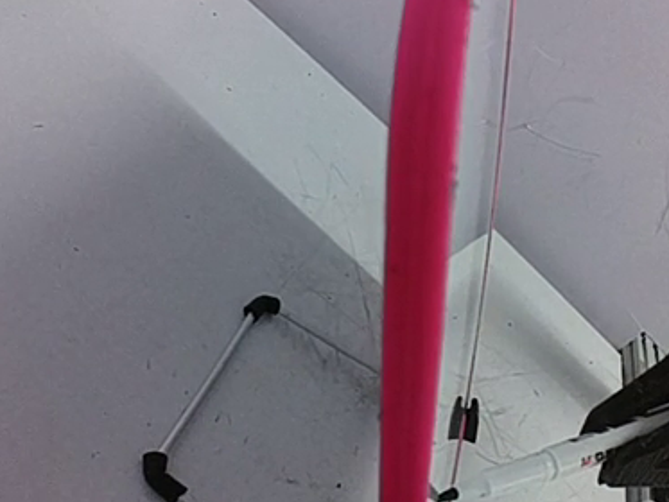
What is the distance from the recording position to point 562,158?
2.188 ft

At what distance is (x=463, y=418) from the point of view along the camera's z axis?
426mm

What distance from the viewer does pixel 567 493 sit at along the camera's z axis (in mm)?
435

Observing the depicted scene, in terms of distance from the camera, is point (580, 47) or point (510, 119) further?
point (510, 119)

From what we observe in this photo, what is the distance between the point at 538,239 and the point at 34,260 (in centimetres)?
57.6

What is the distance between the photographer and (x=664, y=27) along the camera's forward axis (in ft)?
1.872

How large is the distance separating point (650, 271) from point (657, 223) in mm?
62

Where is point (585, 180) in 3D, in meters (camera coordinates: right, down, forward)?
(0.290, -0.082, 0.664)

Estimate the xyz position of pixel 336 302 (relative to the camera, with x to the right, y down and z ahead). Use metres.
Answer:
(0.001, 0.036, 0.428)

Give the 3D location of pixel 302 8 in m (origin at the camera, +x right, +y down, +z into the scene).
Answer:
(-0.045, -0.305, 0.729)

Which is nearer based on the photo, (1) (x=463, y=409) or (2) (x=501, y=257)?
(1) (x=463, y=409)

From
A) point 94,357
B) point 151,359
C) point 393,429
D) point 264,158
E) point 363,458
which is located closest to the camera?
point 393,429

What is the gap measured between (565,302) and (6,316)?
0.614m

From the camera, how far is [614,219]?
2.179 ft

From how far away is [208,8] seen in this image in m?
0.636

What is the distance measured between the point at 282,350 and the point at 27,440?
16.9cm

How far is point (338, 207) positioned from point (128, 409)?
11.32 inches

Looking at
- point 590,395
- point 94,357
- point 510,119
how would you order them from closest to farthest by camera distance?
1. point 94,357
2. point 590,395
3. point 510,119

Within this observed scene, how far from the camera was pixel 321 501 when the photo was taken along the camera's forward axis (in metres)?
0.306

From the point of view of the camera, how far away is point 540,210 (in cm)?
69.5

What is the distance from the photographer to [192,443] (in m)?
0.283

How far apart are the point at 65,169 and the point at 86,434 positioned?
0.560 feet

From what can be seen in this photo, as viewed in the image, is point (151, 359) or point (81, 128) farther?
point (81, 128)
